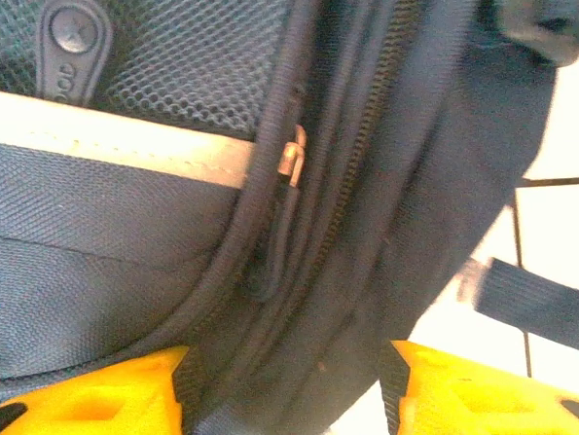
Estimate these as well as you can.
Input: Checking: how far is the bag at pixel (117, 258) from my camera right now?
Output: 3.0 inches
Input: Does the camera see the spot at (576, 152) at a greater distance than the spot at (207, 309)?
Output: yes
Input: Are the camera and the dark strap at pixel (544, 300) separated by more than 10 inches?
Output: no
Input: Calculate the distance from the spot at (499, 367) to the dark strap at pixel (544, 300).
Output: 1.4 inches
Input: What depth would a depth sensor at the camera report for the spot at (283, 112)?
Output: 3.1 inches
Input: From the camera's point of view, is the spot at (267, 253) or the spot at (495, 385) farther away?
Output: the spot at (267, 253)
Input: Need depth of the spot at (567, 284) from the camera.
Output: 6.2 inches
